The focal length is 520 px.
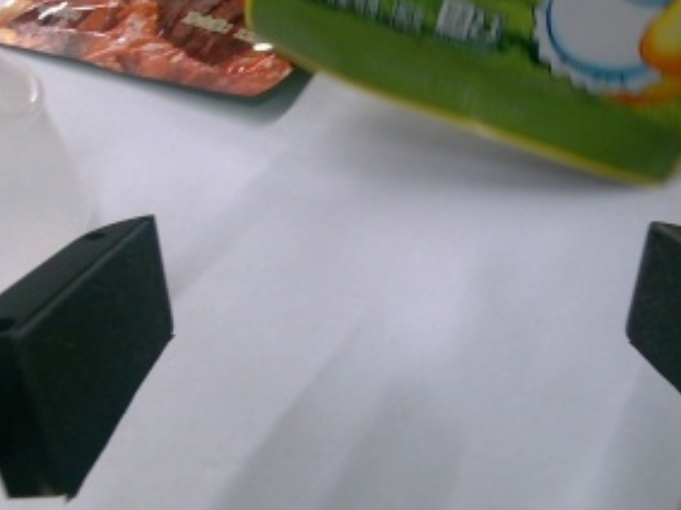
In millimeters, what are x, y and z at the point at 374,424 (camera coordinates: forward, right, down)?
(137, 9, 44)

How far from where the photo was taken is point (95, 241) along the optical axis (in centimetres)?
8.8

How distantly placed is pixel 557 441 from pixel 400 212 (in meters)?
0.085

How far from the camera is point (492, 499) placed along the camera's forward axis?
0.407 feet

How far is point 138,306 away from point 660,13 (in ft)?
0.534

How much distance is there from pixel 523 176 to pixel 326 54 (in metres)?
0.080

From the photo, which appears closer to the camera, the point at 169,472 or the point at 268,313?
the point at 169,472

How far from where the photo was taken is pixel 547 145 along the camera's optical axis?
6.82 inches

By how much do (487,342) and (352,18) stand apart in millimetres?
106

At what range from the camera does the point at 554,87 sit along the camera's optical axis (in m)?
0.163

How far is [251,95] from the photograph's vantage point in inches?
7.90

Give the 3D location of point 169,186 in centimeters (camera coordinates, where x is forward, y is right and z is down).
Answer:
(19.0, -6.1, -2.5)

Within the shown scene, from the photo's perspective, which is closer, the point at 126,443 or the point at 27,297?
the point at 27,297

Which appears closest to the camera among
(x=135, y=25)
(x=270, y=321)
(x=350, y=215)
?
(x=270, y=321)

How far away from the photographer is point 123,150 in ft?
0.663

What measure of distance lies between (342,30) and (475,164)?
0.217 feet

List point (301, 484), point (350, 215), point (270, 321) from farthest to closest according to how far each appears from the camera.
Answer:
point (350, 215) > point (270, 321) > point (301, 484)

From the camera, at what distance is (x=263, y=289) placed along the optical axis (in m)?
0.163

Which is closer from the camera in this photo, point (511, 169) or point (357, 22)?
point (357, 22)

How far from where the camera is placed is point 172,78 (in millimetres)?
215

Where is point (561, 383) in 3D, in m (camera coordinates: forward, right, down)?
(0.139, 0.060, 0.035)

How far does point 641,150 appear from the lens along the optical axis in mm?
171
